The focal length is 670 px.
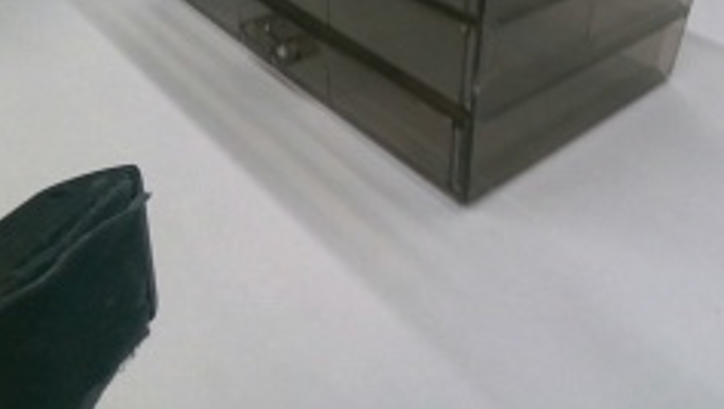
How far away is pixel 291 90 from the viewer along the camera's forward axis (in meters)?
0.291

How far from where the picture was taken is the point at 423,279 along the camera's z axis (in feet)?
0.684

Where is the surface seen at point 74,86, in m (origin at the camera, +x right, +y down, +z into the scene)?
(-0.126, -0.052, 0.300)

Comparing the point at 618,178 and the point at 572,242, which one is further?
the point at 618,178

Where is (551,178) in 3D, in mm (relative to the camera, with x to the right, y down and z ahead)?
(70, -10, 241)

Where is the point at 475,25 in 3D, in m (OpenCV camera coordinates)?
(0.033, -0.052, 0.187)

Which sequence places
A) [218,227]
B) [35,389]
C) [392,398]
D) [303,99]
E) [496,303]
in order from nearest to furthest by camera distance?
[35,389], [392,398], [496,303], [218,227], [303,99]

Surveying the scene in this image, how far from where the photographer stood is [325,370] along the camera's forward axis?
186 millimetres

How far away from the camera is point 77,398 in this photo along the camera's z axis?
7.5 cm

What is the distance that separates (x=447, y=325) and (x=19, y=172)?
0.170m

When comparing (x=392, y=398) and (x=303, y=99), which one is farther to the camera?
(x=303, y=99)

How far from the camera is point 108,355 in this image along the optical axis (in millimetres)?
80

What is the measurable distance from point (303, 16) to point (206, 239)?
3.84 inches

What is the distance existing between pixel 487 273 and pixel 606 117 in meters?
0.103

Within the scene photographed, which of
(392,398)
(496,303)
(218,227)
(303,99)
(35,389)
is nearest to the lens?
(35,389)

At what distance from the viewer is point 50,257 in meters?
0.069

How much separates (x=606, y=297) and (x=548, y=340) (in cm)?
2.6

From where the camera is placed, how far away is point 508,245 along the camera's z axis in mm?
217

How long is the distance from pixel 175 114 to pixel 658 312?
199mm

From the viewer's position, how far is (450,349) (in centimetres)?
18.9

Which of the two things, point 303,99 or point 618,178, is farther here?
point 303,99

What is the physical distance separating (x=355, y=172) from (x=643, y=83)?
131mm

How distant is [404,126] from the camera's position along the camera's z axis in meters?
0.239
